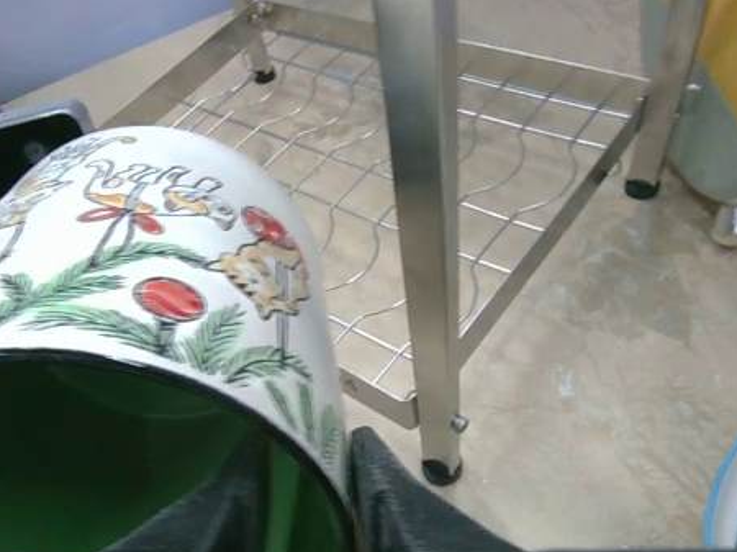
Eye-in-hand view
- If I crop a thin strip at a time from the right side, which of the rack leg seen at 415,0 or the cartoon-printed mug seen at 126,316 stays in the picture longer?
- The cartoon-printed mug.
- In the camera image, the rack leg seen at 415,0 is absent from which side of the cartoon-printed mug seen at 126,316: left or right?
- Left.
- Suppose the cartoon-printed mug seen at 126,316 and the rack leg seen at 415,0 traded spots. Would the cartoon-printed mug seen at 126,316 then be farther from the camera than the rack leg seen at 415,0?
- Yes.
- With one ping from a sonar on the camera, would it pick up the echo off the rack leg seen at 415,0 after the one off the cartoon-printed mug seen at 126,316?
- Yes.
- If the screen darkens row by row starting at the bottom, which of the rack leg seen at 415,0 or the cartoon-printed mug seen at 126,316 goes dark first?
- The cartoon-printed mug.
